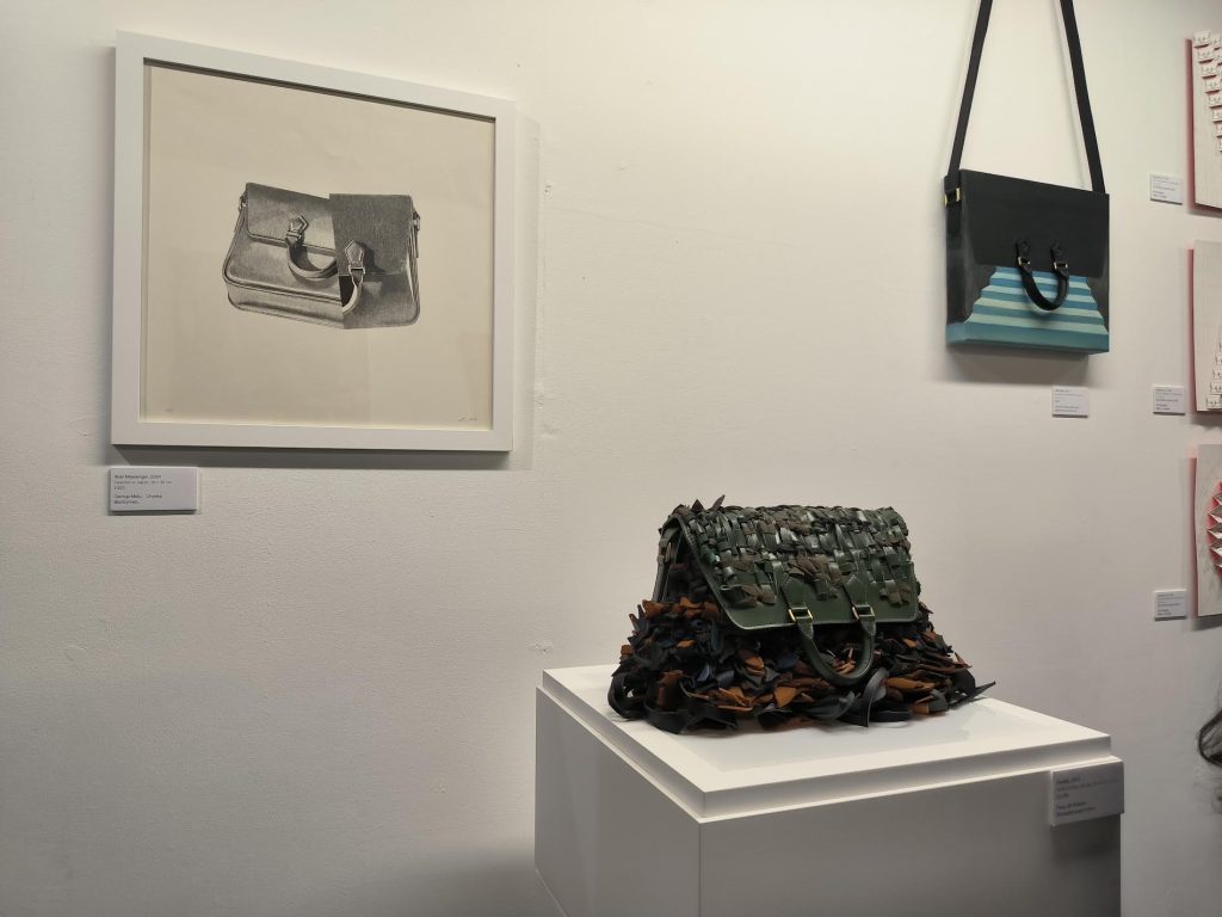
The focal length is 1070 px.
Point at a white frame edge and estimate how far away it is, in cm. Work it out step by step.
Location: (133, 256)
Opposite edges: (117, 128), (510, 420)
Apparent size = √((510 - 117)² + (420 - 128)²) = 490 px
Actual size ≈ 78.0 cm
Distance = focal length · actual size / apparent size = 1070 · 78.0 / 490 = 170.3 cm
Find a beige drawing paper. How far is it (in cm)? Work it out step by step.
Location: (320, 165)
Opposite edges: (147, 114), (492, 407)
Apparent size = √((492 - 147)² + (407 - 114)²) = 453 px
Actual size ≈ 74.3 cm
Distance = focal length · actual size / apparent size = 1070 · 74.3 / 453 = 175.5 cm
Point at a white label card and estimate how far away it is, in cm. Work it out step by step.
Location: (154, 490)
Opposite edges: (110, 491), (198, 490)
Apparent size = √((198 - 110)² + (491 - 490)²) = 88 px
Actual size ≈ 13.8 cm
Distance = focal length · actual size / apparent size = 1070 · 13.8 / 88 = 167.8 cm
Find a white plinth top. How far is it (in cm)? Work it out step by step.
Location: (824, 754)
Opposite edges: (541, 690), (1108, 754)
Apparent size = √((1108 - 541)² + (754 - 690)²) = 571 px
Actual size ≈ 75.0 cm
Distance = focal length · actual size / apparent size = 1070 · 75.0 / 571 = 140.5 cm
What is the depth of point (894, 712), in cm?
152.8
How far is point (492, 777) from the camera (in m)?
1.891
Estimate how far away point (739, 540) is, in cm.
154.9
